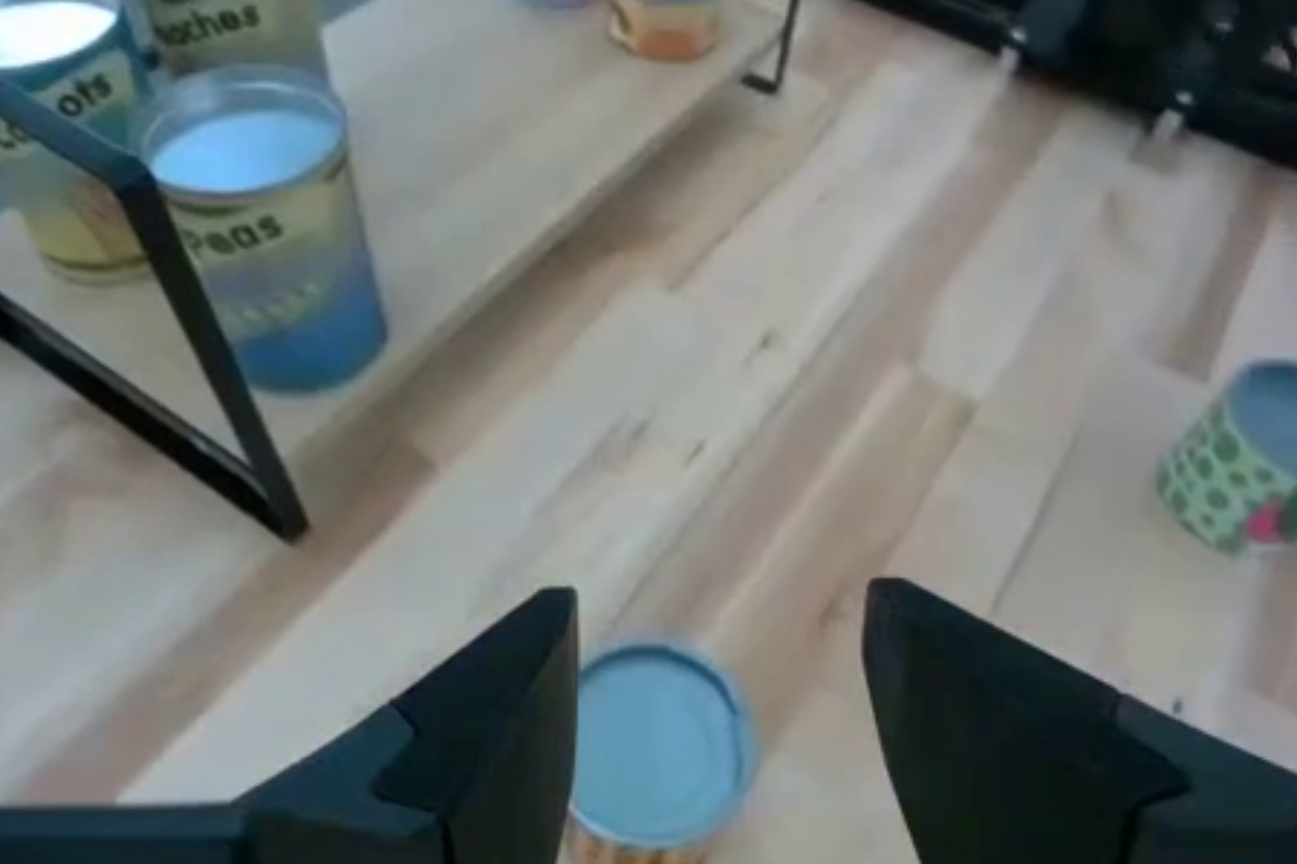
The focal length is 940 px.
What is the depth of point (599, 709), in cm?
29.3
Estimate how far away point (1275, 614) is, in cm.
38.9
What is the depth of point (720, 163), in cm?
54.0
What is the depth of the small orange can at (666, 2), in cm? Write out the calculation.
True size: about 5.9 cm
Edges: (610, 2), (720, 2)
Size in the image = 720 - 610 = 110 px
Depth = focal length * true size / size in the image = 940 * 5.9 / 110 = 50.4 cm
